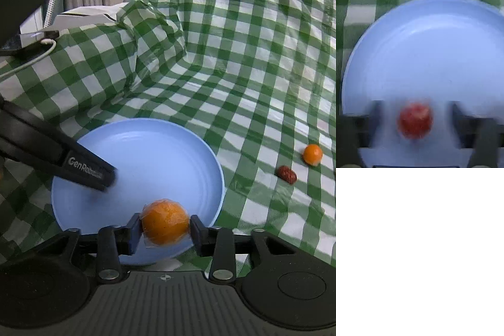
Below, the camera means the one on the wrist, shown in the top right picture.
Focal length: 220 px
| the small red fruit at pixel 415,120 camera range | 0.17 m. |
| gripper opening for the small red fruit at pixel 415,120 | 0.03 m. |
